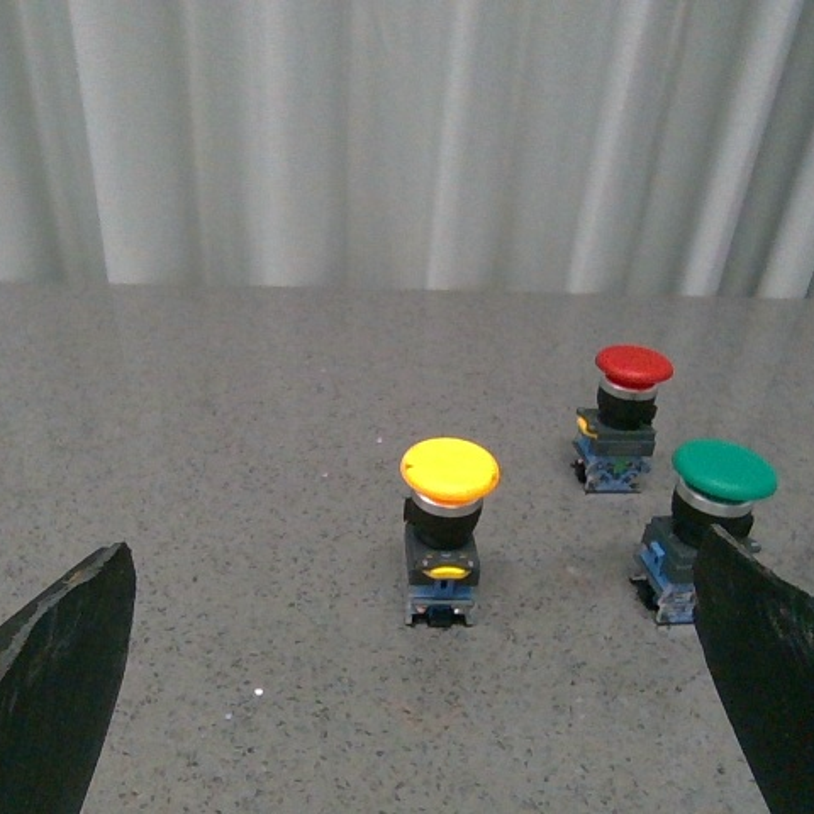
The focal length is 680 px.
- To swap the places of the green button at pixel [723, 470] and the yellow cap at pixel [451, 470], which way in the image must the green button at pixel [723, 470] move, left or right?
- left
- To approach the yellow cap at pixel [451, 470] from the side away from the green button at pixel [723, 470], do I come in from the left or right, in the camera view?
- left
- Would the red button at pixel [636, 368] be cut away before the middle if you cropped the photo bit by bit from its left side?
- no
